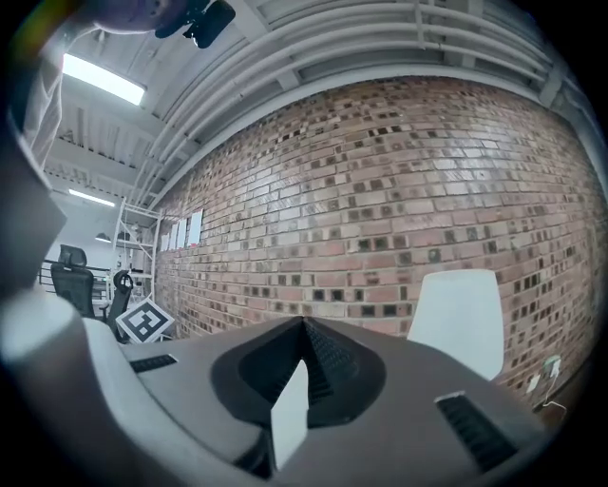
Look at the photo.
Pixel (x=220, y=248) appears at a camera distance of 0.811 m.
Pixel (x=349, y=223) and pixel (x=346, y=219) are 0.019 m apart.
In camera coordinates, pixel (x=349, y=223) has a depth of 0.533 m.
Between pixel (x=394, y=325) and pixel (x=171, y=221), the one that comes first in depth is pixel (x=394, y=325).
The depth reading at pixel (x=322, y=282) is 0.536 m.
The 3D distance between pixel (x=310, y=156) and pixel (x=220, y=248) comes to 0.735 m.
